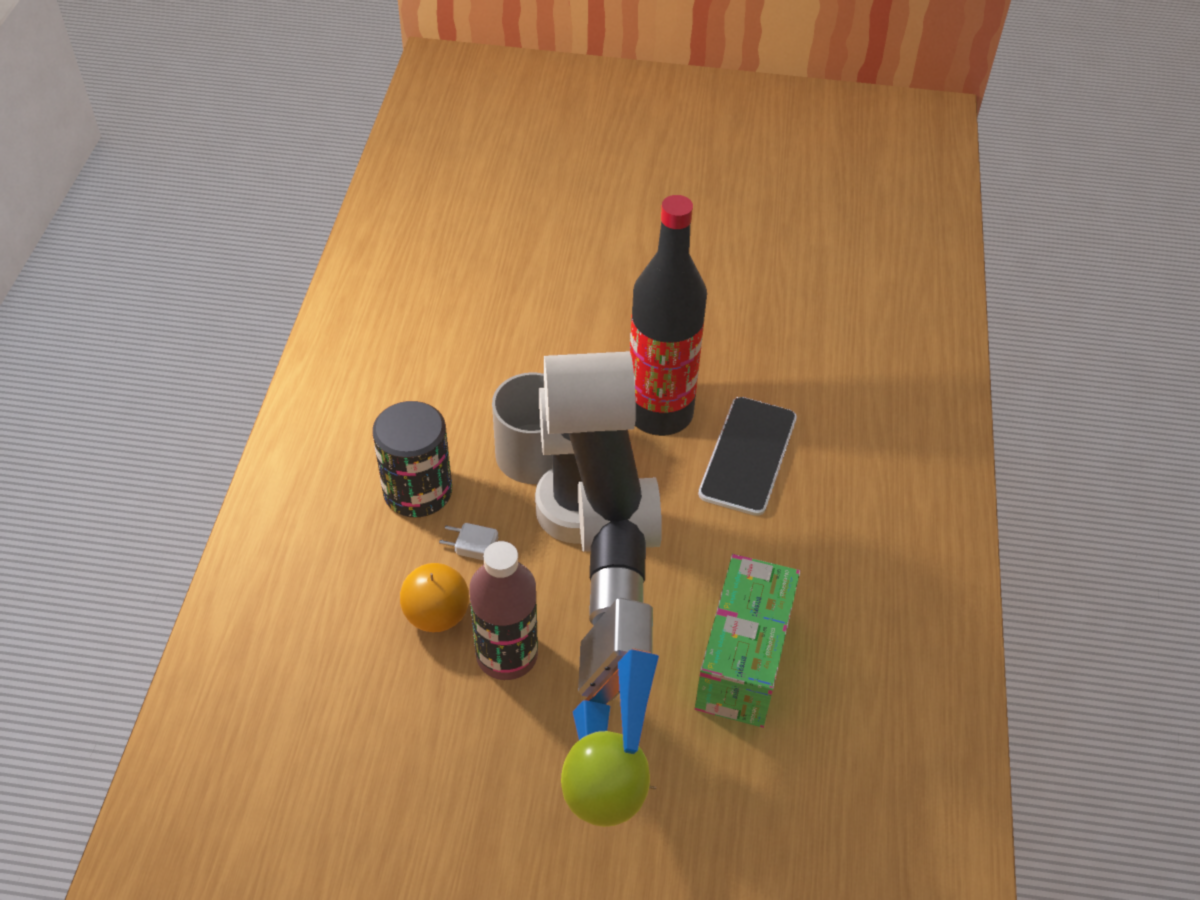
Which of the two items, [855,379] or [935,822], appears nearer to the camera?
[935,822]

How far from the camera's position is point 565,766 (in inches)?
43.99

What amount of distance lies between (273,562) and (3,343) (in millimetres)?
1394

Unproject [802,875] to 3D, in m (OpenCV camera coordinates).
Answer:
(0.179, 0.375, 1.199)

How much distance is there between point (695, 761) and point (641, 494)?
0.254 metres

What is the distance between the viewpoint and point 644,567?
1240mm

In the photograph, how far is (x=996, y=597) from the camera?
54.57 inches

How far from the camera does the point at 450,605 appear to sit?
4.291ft

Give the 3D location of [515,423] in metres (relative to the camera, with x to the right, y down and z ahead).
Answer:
(-0.093, -0.029, 1.503)

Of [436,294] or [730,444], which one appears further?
[436,294]

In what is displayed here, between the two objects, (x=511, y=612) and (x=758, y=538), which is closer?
(x=511, y=612)

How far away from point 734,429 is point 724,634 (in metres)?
0.314

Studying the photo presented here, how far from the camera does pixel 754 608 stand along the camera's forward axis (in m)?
1.283

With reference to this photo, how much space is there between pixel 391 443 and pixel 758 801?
0.495m

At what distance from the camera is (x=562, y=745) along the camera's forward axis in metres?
1.273

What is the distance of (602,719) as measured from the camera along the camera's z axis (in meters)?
1.198

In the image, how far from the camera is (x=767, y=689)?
1.233 meters
